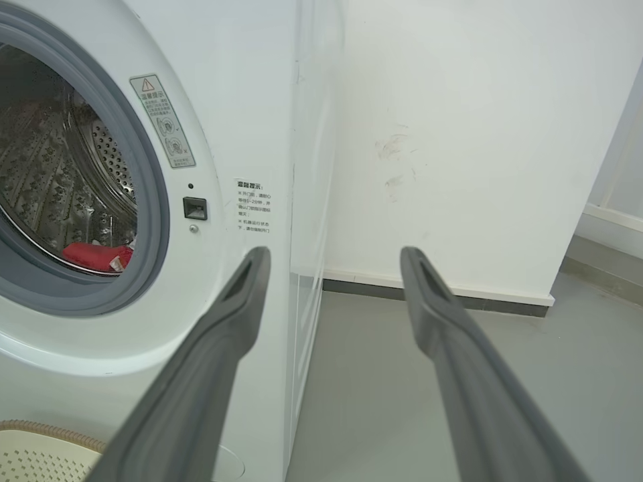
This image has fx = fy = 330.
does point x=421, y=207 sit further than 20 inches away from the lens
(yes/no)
yes
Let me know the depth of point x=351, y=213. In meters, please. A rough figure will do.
0.96 meters
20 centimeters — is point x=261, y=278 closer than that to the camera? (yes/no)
yes
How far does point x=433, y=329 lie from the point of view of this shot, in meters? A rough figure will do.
0.08 meters
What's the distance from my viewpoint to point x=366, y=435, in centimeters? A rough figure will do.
64 centimeters
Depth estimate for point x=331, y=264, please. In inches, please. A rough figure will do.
41 inches
